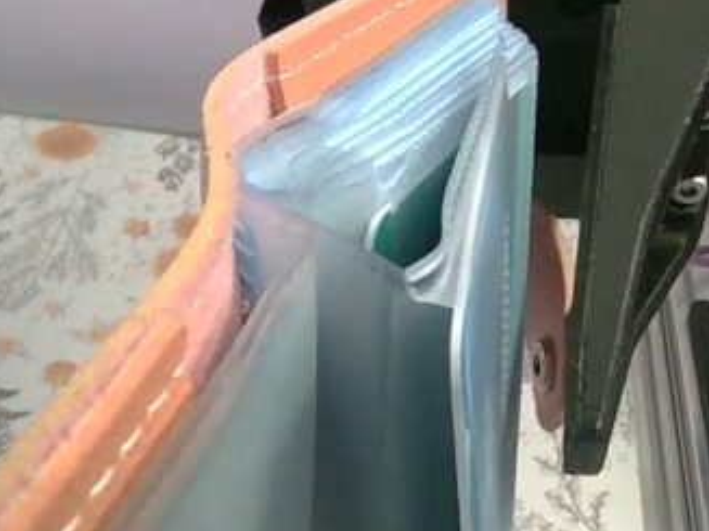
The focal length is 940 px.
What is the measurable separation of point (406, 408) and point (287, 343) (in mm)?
14

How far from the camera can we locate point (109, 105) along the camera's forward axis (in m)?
0.85

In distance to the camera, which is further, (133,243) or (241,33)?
(241,33)

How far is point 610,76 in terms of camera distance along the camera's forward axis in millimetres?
140

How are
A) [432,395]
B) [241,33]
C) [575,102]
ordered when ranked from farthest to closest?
[241,33] → [575,102] → [432,395]

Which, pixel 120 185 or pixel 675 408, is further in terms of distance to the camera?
pixel 120 185

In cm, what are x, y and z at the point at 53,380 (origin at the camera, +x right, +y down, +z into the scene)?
(-18.0, 7.0, 58.5)

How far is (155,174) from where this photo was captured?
0.74 m

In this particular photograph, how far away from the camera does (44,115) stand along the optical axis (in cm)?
86.8

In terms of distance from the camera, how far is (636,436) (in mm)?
563

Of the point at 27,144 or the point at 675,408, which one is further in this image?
the point at 27,144

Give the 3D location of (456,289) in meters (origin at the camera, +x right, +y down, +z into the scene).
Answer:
(0.009, 0.002, 0.084)

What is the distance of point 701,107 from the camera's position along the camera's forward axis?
0.453 feet

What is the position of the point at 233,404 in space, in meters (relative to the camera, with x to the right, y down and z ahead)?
(-0.009, 0.011, 0.075)

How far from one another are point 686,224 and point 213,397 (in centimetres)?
12.9

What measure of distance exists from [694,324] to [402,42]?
57.4 centimetres

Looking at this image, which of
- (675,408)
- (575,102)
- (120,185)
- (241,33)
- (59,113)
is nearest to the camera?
(575,102)

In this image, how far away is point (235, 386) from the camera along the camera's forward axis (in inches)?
2.97

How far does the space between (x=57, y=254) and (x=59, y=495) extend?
0.63 meters

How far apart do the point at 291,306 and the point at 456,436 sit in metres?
0.02

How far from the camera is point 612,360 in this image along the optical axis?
128 mm

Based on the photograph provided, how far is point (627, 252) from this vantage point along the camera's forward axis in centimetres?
13.1

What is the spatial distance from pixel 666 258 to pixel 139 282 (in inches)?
20.50
